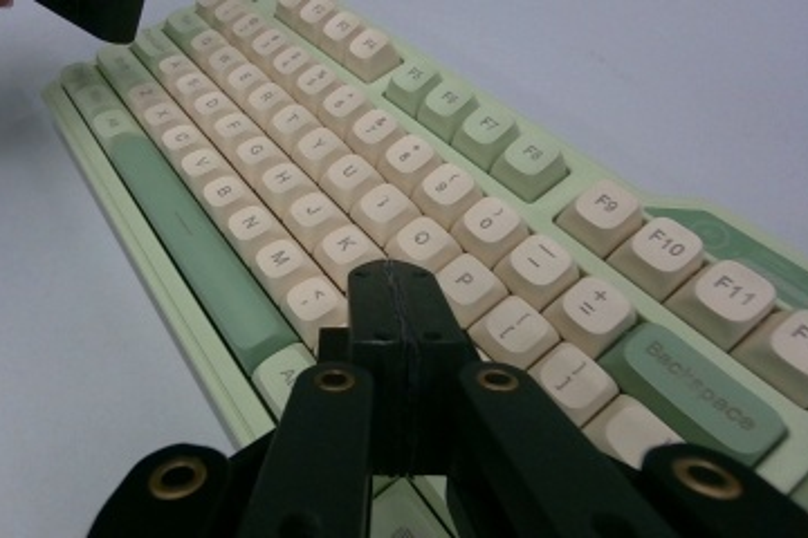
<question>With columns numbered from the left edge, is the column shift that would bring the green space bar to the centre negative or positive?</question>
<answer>positive</answer>
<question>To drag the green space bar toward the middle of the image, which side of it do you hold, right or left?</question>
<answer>right</answer>
